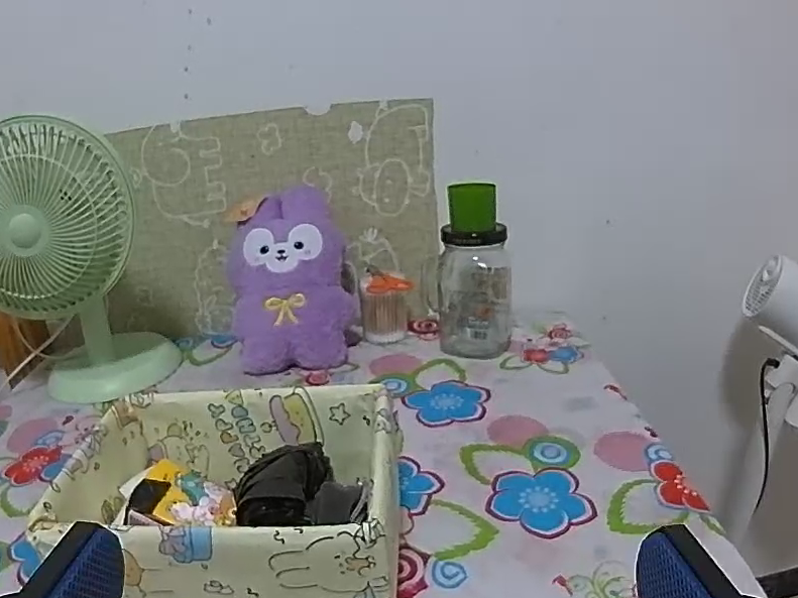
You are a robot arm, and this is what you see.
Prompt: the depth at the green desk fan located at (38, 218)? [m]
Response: 0.519 m.

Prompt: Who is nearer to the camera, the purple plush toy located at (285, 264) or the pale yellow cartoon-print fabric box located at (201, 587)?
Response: The pale yellow cartoon-print fabric box.

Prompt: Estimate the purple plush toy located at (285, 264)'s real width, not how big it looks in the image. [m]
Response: 0.122 m.

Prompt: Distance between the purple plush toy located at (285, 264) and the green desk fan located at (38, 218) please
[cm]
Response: 27.0 cm.

